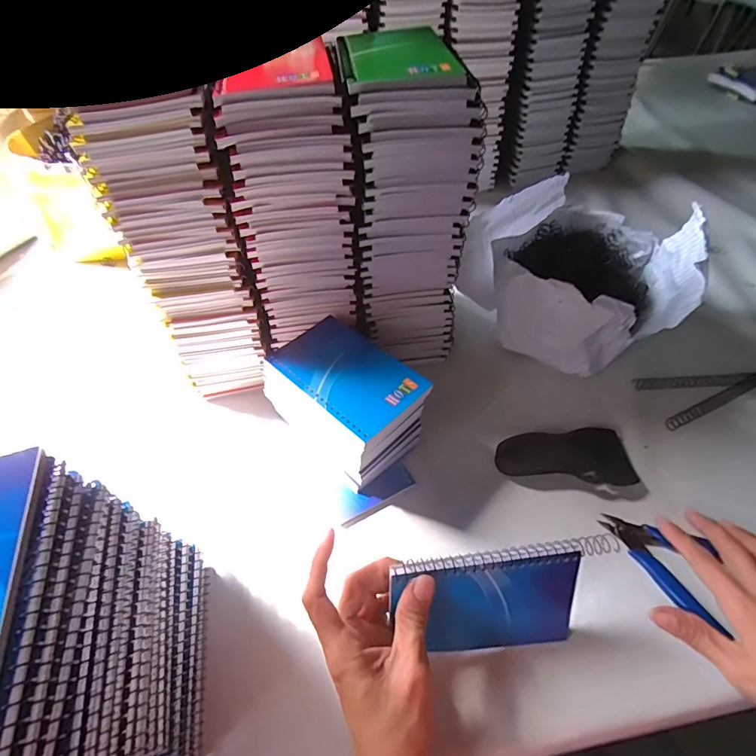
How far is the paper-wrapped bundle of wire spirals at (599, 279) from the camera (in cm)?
49.8
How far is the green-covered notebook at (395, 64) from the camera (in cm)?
33.7
